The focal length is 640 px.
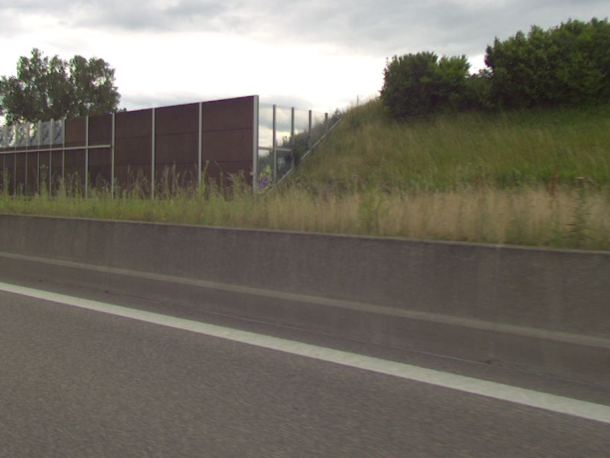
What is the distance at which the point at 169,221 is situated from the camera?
28.6ft

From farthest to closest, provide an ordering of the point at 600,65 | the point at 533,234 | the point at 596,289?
the point at 600,65
the point at 533,234
the point at 596,289

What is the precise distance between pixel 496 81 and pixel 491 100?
143 cm

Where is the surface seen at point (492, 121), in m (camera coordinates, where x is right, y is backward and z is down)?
(11.65, -41.12, -6.64)

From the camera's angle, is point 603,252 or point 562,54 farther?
point 562,54

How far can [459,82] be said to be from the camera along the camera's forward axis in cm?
4310

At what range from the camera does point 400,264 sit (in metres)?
5.89

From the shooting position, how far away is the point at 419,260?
5767mm

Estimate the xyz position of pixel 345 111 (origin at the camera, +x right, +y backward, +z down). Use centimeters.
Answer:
(317, -5080, -908)

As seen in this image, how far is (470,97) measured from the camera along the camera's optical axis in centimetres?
4213

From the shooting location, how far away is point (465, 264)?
5.52m

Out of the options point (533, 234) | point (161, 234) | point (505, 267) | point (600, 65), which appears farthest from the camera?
point (600, 65)

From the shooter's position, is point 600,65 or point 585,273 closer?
point 585,273

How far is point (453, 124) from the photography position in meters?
42.5

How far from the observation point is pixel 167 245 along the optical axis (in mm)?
7548

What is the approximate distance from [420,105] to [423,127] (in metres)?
2.09

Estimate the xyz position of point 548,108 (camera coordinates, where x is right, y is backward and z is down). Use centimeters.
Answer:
(1474, -4031, -723)

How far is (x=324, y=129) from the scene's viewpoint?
5044cm

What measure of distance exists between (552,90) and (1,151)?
1879 inches

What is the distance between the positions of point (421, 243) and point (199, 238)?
272cm

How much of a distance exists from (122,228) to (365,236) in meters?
3.31

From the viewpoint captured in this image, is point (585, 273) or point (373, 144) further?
point (373, 144)

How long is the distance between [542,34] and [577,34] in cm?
205
